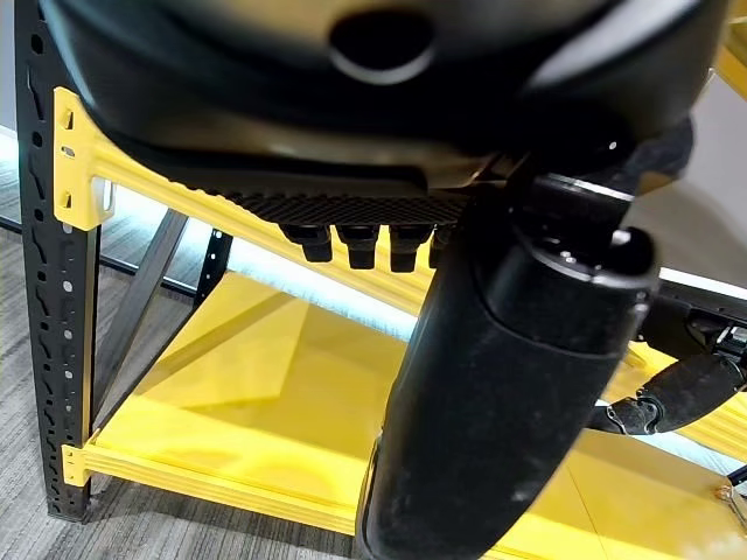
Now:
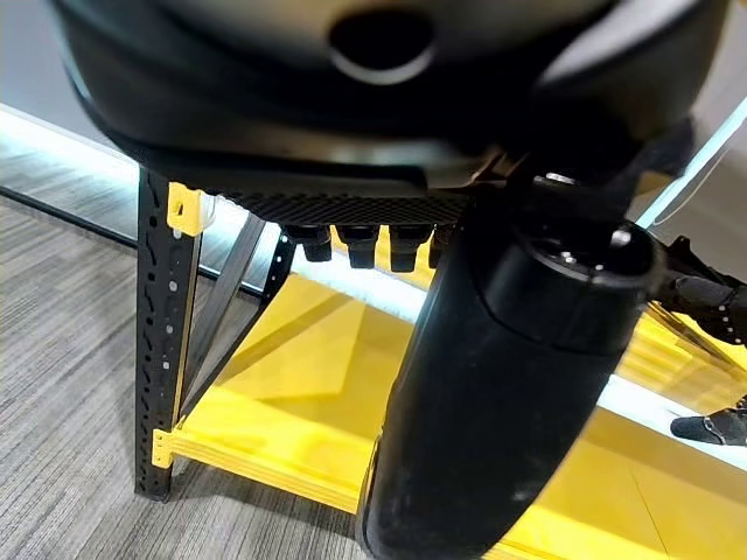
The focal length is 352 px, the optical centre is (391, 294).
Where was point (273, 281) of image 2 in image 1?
[208, 280]
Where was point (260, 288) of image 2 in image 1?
[194, 287]
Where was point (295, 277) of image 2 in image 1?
[232, 275]
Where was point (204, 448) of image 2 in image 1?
[126, 464]
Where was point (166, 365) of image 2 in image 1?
[68, 375]
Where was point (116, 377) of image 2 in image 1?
[25, 388]
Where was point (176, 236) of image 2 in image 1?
[67, 230]
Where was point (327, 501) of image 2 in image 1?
[263, 509]
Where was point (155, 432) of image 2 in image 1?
[64, 448]
